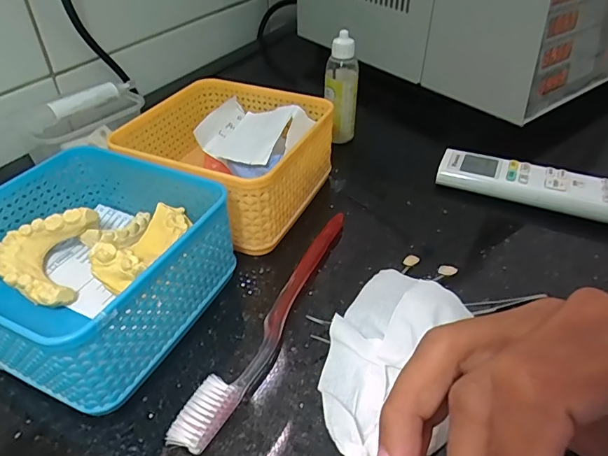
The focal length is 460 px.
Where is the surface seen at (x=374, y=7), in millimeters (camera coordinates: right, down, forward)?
(81, -253, 524)

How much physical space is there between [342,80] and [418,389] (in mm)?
358

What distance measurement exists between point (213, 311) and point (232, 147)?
13.0 cm

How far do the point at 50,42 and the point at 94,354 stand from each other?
37.4cm

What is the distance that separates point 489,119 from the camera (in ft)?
1.559

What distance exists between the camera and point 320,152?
1.152 feet

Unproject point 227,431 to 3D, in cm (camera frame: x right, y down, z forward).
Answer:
(-3.7, 9.9, 22.3)

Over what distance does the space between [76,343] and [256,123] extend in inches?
8.96

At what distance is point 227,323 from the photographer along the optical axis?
0.900 ft

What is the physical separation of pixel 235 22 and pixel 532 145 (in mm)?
462

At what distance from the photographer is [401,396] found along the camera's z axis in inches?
5.68

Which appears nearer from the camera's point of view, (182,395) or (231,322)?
(182,395)

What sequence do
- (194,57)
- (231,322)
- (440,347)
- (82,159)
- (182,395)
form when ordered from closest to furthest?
(440,347)
(182,395)
(231,322)
(82,159)
(194,57)

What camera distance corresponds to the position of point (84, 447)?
0.217 m

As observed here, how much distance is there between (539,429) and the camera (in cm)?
10.9

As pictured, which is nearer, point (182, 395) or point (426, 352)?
point (426, 352)

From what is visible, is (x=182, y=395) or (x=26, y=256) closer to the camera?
(x=182, y=395)

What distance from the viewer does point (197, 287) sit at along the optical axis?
26.4cm

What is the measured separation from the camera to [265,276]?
0.305 metres

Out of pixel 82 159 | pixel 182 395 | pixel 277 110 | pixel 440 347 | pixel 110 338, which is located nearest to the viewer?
pixel 440 347

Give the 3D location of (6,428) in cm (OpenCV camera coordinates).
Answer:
(-14.6, 9.8, 22.4)

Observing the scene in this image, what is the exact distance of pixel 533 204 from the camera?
0.387m

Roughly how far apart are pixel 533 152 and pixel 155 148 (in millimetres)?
420
